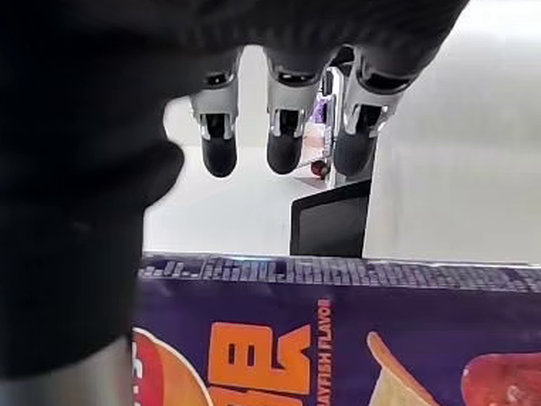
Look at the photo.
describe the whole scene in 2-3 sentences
A dark robot hand fills the top and left of the view, with three metallic fingers ending in black tips pointing down. A purple package with orange lettering and food pictures lies across the bottom. Behind them are pale surfaces, a black angular object and some partly hidden colourful items.
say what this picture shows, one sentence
A robot hand with black-tipped fingers is over a purple snack package with orange lettering, seen from the wrist camera.
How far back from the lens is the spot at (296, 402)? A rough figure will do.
about 9cm
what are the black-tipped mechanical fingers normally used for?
gripping and handling objects
